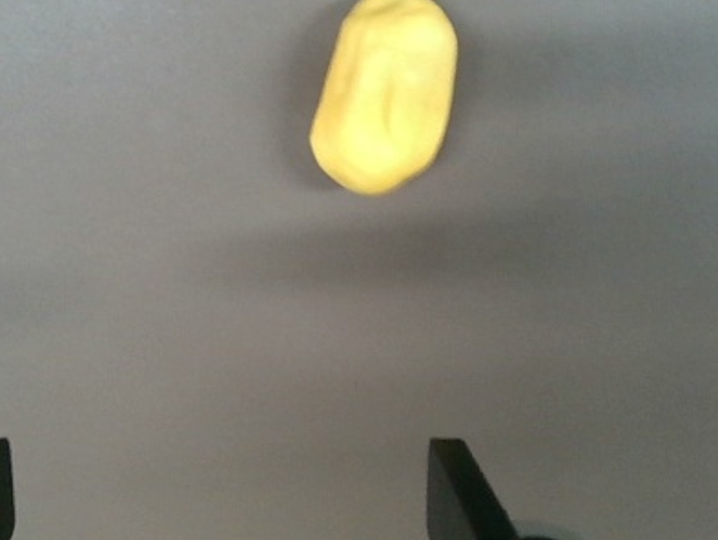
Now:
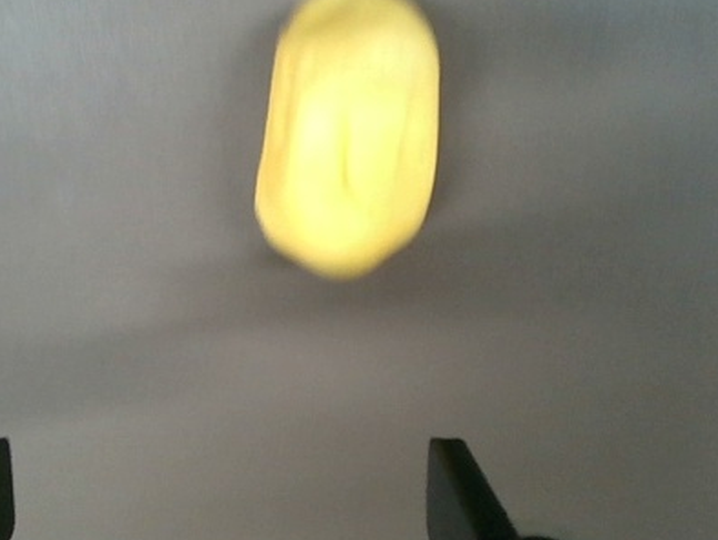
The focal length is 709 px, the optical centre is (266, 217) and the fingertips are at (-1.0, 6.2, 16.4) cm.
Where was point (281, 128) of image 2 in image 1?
[343, 83]
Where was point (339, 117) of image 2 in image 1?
[384, 84]
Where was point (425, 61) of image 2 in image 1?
[448, 50]
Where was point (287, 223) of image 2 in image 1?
[338, 152]
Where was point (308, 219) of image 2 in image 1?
[356, 149]
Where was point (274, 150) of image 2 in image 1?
[335, 98]
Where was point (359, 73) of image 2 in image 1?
[401, 57]
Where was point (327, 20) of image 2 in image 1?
[383, 10]
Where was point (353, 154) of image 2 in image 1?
[391, 111]
